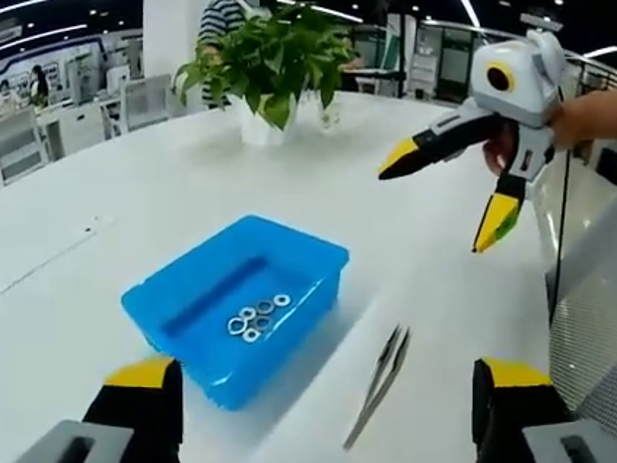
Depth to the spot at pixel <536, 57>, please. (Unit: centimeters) 17.1 cm
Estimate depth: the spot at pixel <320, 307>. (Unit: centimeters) 26.2 cm
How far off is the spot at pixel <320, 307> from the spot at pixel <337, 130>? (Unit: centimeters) 70.7 cm
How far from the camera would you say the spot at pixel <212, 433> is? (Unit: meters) 0.175 m
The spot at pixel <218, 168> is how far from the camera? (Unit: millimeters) 593 mm
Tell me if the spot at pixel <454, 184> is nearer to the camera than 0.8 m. yes
